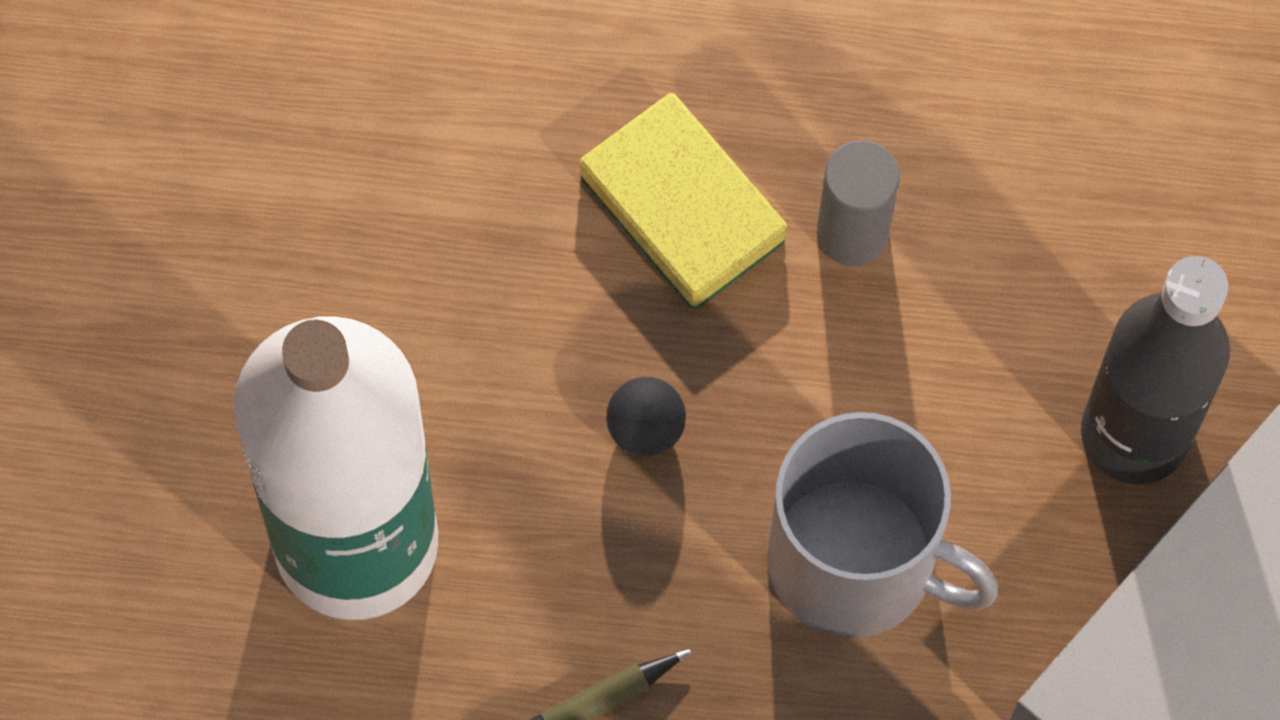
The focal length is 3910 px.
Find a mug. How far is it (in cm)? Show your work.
Position in the image: (865, 524)
Opposite edges: (768, 546), (949, 502)
Size in pixels = √((949 - 768)² + (546 - 502)²) = 186 px
Real size ≈ 9.7 cm
Distance = focal length · real size / size in pixels = 3910 · 9.7 / 186 = 203.9 cm
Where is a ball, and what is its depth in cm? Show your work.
Position in the image: (646, 416)
Opposite edges: (606, 417), (685, 417)
Size in pixels = 685 - 606 = 79 px
Real size ≈ 4.2 cm
Distance = focal length · real size / size in pixels = 3910 · 4.2 / 79 = 207.9 cm
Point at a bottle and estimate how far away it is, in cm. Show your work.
Position in the image: (339, 465)
Opposite edges: (252, 482), (426, 453)
Size in pixels = √((426 - 252)² + (482 - 453)²) = 176 px
Real size ≈ 8.6 cm
Distance = focal length · real size / size in pixels = 3910 · 8.6 / 176 = 191.1 cm
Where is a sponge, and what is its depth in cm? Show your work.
Position in the image: (683, 201)
Opposite edges: (622, 129), (744, 273)
Size in pixels = √((744 - 622)² + (273 - 129)²) = 189 px
Real size ≈ 10.4 cm
Distance = focal length · real size / size in pixels = 3910 · 10.4 / 189 = 215.2 cm
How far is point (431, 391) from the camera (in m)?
2.115
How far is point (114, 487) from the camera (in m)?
2.096
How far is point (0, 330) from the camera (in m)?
2.125
